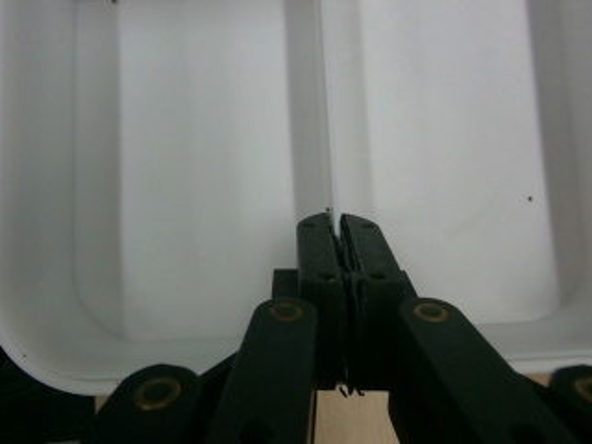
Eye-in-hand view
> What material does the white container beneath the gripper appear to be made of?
The white container appears to be made of plastic.
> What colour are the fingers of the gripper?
Black.
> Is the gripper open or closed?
Closed, or very nearly so.
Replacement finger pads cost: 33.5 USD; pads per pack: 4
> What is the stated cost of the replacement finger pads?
The stated cost of the replacement finger pads is 33.5 USD.
> Find the distance between the spot at (221, 167) and the camera.
I'd say 211 mm.
> Estimate the camera's range to the tray seen at (189, 185).
Maybe 210 mm.
> Depth of the spot at (119, 110) from the viewer?
210 mm or so.
